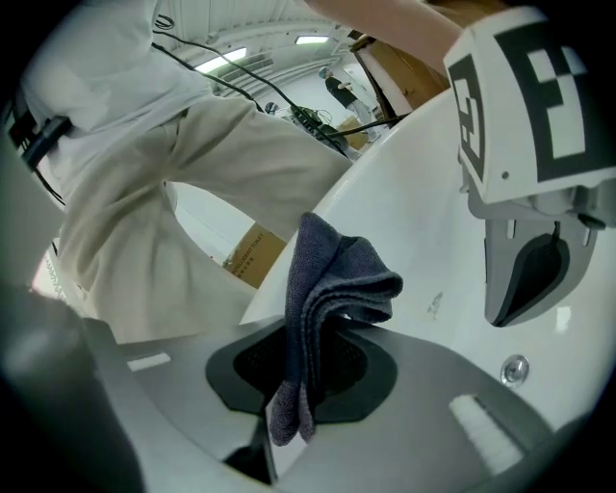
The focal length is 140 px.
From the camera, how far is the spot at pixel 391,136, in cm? 13.2
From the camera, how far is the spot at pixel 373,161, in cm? 14.0
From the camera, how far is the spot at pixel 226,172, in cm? 20.4
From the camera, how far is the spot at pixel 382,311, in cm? 9.2
